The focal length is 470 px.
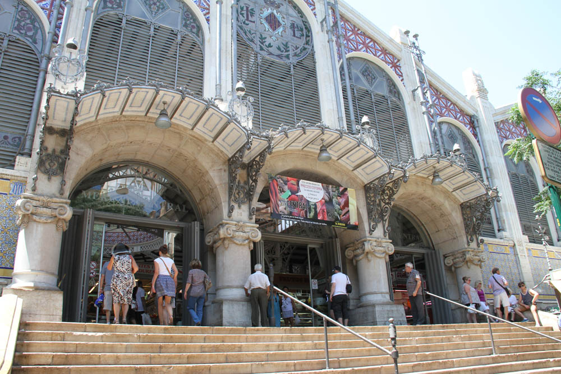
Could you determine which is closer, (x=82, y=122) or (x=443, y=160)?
(x=82, y=122)

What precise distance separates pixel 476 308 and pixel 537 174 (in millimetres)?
9640

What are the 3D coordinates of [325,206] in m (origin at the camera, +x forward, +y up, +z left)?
(12.10, -0.50, -1.14)

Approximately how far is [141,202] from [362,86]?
860 cm

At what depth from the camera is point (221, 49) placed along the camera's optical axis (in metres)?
13.0

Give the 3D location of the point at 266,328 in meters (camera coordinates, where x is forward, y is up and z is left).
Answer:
(7.89, -2.37, 0.24)

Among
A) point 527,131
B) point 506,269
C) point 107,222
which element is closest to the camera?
point 107,222

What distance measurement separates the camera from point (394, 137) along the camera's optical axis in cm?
1588

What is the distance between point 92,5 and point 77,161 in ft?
14.0

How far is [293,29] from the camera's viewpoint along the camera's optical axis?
49.7ft

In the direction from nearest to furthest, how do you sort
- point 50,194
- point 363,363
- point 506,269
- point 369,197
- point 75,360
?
point 75,360 → point 363,363 → point 50,194 → point 369,197 → point 506,269

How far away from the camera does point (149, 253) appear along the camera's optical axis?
11.8 m

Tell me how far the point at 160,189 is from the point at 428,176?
793cm

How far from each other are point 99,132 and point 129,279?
371cm

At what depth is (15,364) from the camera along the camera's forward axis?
532 centimetres

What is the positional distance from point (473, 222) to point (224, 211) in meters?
8.54

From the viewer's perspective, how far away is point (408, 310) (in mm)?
18109

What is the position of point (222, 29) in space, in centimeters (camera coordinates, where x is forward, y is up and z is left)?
(1333, 443, 162)

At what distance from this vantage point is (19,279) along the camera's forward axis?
8.21m

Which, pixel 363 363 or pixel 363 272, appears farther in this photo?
pixel 363 272

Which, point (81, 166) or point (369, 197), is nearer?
point (81, 166)

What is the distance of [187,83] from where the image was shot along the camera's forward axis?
12492 millimetres

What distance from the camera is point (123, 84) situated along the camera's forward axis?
904cm
